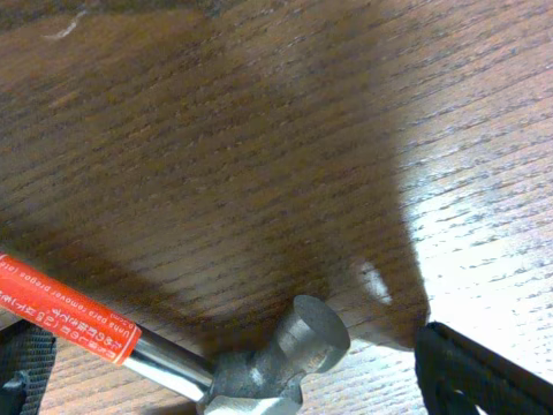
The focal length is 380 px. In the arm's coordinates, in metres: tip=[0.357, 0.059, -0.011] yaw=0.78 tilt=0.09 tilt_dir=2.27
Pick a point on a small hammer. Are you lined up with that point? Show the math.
Small hammer: at (247, 385)
Going straight down, the gripper lands at: (232, 340)
Offset right in the image ≈ 0.004 m
Offset up in the image ≈ -0.004 m
Image right, in the arm's axes = (cos(yaw), sin(yaw)) = (cos(0.78), sin(0.78)) = (0.711, 0.703)
Image up, in the arm's axes = (-sin(yaw), cos(yaw)) = (-0.703, 0.711)
Move = offset right × image right + offset up × image up = 0.004 × (0.711, 0.703) + (-0.004) × (-0.703, 0.711) = (0.006, 0.000) m
Target = tip + move = (0.357, 0.059) + (0.006, 0.000) = (0.363, 0.059) m
Length of the move = √(0.006² + 0.000²) = 0.006 m
Lined up (within 0.02 m)? 0.006 < 0.02, so yes
